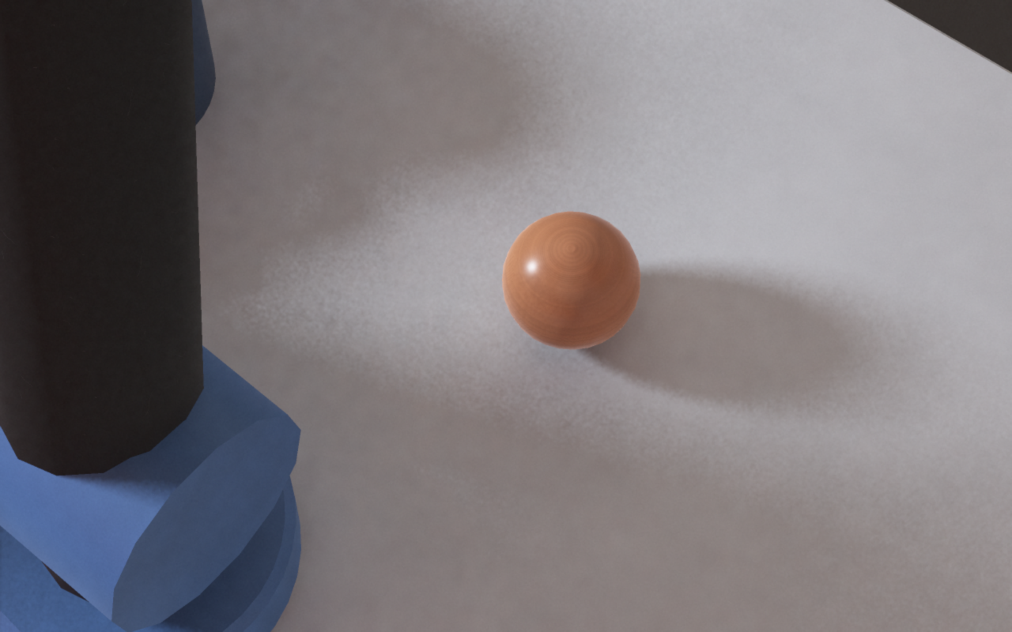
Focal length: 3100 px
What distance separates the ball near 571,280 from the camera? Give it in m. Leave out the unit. 1.24
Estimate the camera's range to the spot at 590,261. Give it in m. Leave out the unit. 1.24
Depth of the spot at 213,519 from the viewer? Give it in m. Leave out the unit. 1.13
